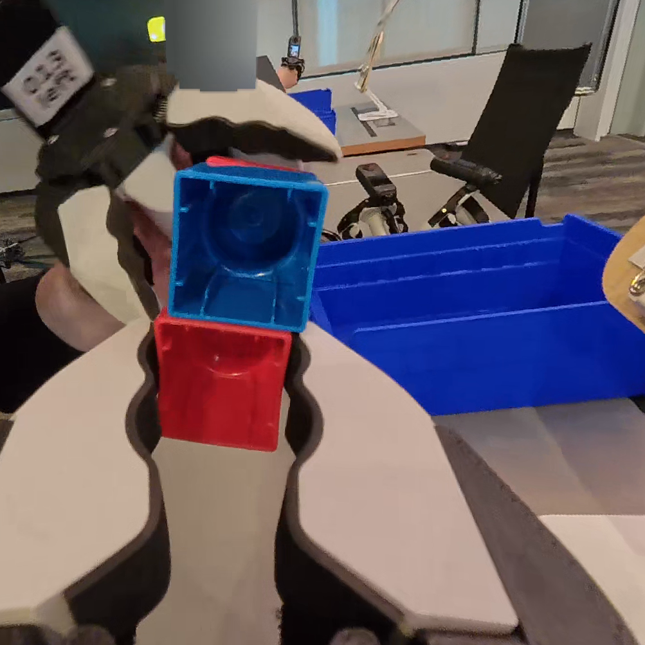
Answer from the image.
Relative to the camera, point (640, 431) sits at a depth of 1.5 ft.
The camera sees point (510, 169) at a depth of 4.4 ft.
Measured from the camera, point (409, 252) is 2.0 ft away.
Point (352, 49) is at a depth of 16.2 ft.
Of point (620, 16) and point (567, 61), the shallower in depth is point (567, 61).
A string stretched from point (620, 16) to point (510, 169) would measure 14.2 ft.
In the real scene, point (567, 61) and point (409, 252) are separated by 2.9 ft, point to point.
